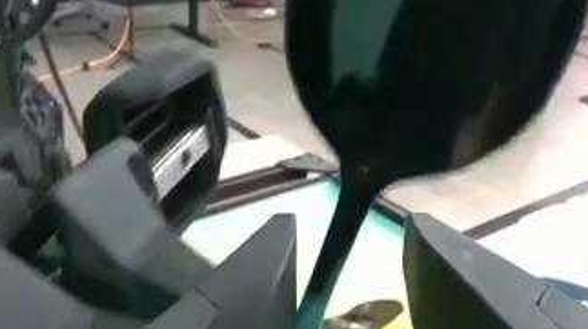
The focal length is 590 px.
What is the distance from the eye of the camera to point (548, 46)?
77mm

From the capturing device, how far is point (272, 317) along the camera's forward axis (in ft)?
0.228

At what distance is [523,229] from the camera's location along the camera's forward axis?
234.8 cm

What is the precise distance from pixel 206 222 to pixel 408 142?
583mm

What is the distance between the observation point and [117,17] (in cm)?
443.9

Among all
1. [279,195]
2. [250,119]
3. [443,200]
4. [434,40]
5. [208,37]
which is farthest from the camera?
[208,37]

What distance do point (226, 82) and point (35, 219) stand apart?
142.56 inches

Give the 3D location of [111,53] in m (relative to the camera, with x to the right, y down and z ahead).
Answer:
(-1.196, -0.736, 3.908)

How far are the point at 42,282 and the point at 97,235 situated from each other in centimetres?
1.5

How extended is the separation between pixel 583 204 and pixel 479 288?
2806 millimetres

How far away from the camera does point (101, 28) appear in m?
4.333

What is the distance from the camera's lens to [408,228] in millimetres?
105

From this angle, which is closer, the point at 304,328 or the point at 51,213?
the point at 304,328

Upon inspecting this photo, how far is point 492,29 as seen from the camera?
0.077 metres

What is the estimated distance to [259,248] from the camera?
88 millimetres

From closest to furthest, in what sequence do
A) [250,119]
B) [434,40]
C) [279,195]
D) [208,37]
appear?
[434,40]
[279,195]
[250,119]
[208,37]

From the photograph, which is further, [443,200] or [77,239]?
[443,200]

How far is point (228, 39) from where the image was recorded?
4.618 meters

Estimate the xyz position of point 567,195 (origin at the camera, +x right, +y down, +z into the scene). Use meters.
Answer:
(1.235, 0.138, 2.636)

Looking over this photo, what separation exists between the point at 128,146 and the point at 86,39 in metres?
4.363

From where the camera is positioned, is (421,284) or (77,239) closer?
(421,284)

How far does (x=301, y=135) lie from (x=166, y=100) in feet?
9.325

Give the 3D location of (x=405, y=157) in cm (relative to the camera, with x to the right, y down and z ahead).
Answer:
(1.7, -0.1, 8.9)
